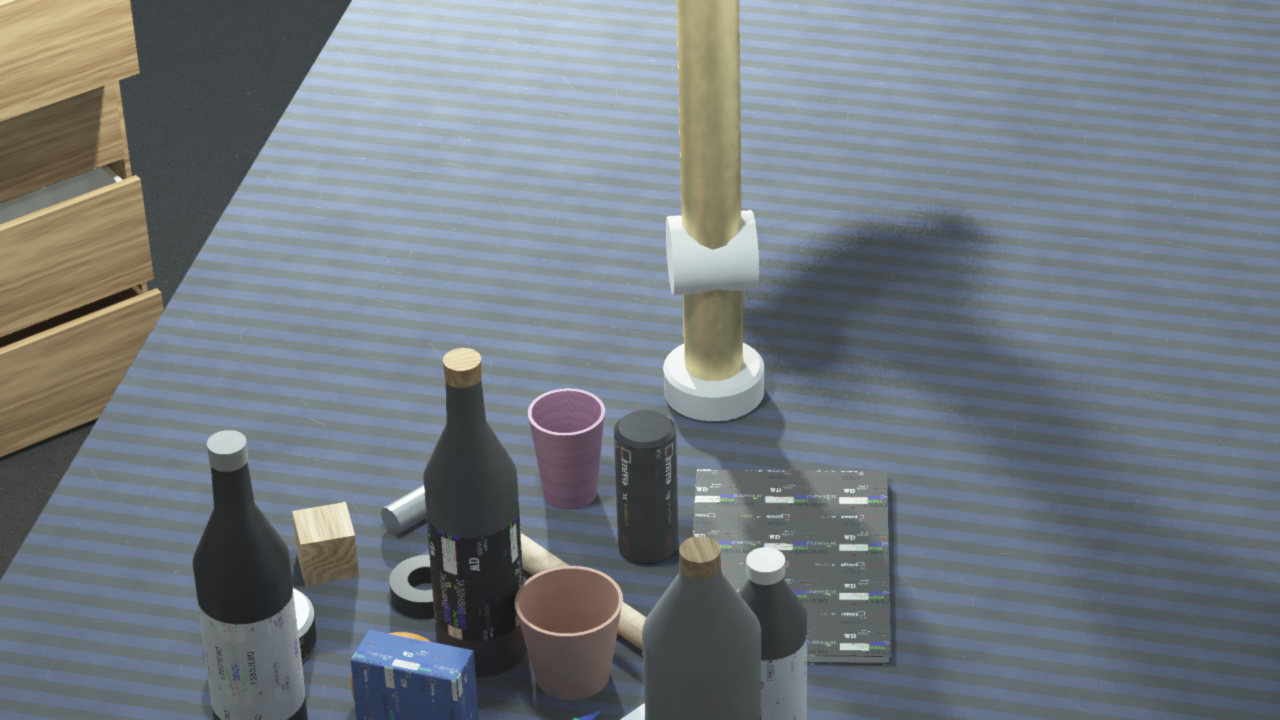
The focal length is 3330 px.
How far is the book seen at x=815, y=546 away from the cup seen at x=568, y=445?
0.23 metres.
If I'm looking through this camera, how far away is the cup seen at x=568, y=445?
2.90 metres.
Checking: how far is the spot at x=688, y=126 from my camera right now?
2.89 metres.
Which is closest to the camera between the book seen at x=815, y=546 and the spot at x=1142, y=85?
The book seen at x=815, y=546.
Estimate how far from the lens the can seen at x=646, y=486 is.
2.83 metres.
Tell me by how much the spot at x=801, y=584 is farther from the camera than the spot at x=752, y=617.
0.39 metres.
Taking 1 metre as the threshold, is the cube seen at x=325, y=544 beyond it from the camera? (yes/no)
Yes.
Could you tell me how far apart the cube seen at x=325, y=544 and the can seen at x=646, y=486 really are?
0.28 metres.
